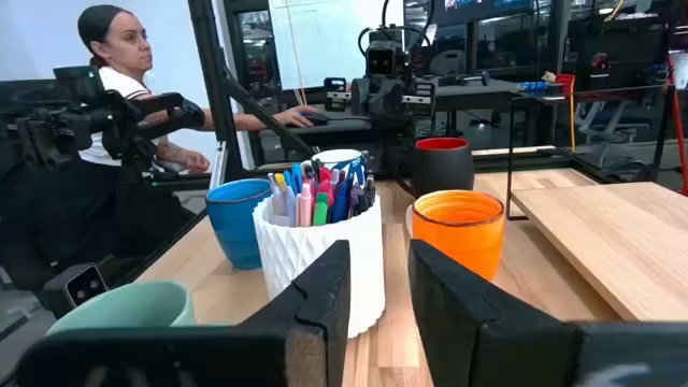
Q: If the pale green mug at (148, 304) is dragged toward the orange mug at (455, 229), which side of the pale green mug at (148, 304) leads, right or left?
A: Right.
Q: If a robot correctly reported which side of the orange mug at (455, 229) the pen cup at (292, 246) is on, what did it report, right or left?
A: Left.
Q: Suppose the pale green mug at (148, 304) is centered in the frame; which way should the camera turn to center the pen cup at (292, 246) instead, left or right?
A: Right.
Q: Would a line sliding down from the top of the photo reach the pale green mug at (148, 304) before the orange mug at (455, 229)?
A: No.
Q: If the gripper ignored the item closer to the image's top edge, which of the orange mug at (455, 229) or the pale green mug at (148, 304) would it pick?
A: The pale green mug.
